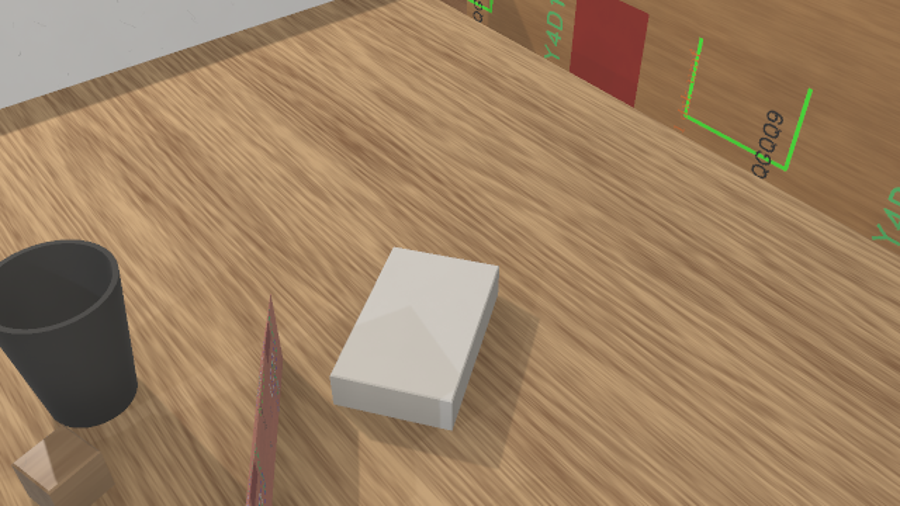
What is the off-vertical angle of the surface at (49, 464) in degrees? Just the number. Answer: 90
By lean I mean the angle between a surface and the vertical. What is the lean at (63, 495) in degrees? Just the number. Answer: 0
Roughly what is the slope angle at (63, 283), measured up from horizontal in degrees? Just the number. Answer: 83
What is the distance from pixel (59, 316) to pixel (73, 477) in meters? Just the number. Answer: 0.100
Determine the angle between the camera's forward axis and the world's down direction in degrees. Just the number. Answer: 49
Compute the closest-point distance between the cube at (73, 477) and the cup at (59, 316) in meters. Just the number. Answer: 0.016
